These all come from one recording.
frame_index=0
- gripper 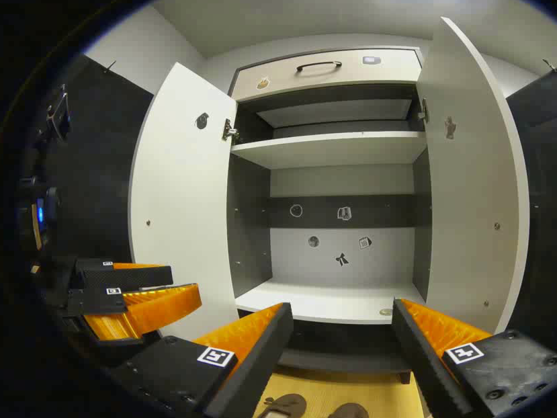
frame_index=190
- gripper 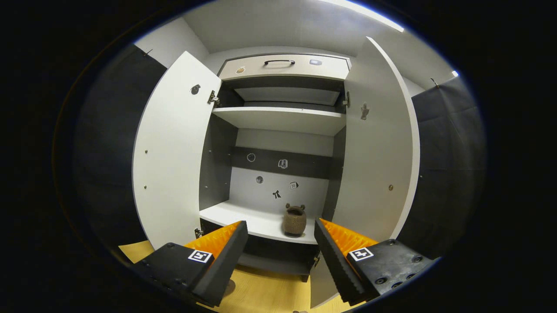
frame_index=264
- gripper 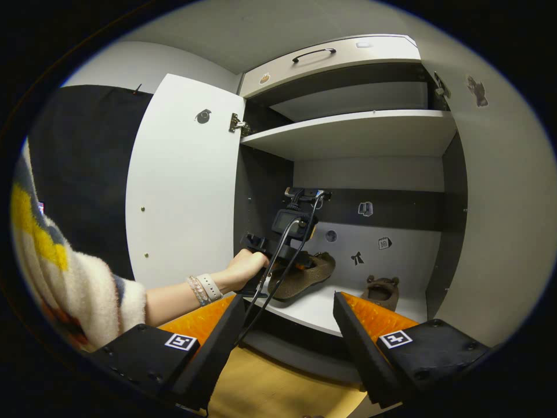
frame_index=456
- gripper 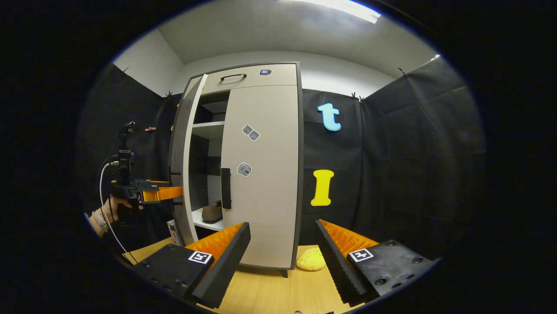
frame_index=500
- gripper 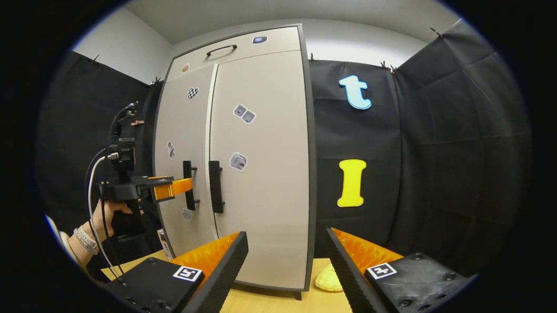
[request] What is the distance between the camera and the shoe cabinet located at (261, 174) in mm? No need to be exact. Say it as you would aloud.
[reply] three hundred eighty millimetres
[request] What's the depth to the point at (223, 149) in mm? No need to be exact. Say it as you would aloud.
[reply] four hundred four millimetres
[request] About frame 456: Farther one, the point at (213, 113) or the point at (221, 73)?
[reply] the point at (213, 113)
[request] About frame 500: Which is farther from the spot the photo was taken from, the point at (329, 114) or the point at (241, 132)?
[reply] the point at (329, 114)
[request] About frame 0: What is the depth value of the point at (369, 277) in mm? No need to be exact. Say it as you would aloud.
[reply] six hundred thirty millimetres
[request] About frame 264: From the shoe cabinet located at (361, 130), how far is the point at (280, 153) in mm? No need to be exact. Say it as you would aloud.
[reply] two hundred eighty-six millimetres
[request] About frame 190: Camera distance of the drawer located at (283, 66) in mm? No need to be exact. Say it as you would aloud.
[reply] three hundred ninety-nine millimetres
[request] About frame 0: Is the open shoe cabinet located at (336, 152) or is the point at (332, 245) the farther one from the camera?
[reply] the point at (332, 245)
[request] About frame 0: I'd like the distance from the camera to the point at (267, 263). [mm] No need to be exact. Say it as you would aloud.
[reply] seven hundred forty-three millimetres
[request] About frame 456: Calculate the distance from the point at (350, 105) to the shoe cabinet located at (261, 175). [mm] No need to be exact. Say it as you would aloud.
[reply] one thousand one hundred fifty-eight millimetres
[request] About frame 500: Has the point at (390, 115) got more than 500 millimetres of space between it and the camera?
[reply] yes
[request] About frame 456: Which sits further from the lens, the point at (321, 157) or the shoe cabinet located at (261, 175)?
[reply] the point at (321, 157)
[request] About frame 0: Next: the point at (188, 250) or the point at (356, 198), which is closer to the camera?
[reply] the point at (188, 250)
